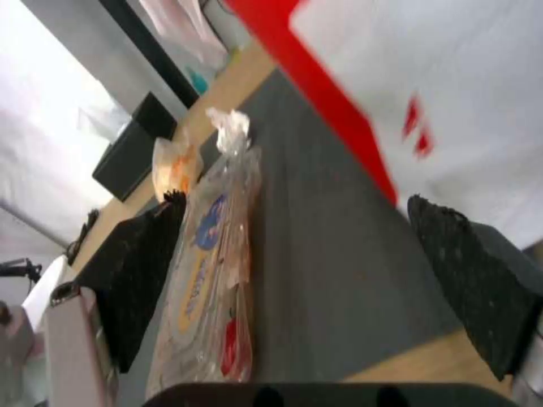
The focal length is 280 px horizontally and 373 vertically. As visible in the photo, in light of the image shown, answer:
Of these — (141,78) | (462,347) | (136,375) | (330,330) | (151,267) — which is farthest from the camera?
(141,78)

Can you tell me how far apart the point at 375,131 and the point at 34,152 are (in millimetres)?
1022

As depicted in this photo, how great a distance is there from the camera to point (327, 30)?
4.78 inches

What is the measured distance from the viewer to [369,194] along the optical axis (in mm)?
229

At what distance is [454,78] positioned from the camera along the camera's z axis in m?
0.115

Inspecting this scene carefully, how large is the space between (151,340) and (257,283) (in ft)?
0.527

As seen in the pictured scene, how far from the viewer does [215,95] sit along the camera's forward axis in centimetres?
63.9

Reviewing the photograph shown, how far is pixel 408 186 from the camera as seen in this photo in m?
0.165

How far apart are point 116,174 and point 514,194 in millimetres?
800

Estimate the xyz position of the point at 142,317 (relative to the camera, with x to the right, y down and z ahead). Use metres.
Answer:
(-0.042, 0.028, 0.090)

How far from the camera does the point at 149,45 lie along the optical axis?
83.0 centimetres

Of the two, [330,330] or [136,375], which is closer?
[330,330]

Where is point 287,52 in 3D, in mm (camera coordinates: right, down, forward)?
(9, -64, 155)

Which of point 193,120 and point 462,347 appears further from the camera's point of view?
point 193,120

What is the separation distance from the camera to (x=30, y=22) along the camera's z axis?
649 millimetres

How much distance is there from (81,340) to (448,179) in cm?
16.2

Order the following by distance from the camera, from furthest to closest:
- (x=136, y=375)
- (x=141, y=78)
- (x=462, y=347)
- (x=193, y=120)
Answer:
(x=141, y=78)
(x=193, y=120)
(x=136, y=375)
(x=462, y=347)

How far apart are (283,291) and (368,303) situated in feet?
0.250

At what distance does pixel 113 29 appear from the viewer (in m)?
0.846

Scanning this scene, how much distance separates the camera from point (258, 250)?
0.284m

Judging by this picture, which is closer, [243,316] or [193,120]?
[243,316]

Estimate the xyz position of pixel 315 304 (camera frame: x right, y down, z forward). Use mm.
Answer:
(34, 60, 215)

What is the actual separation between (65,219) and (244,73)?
2.628 ft
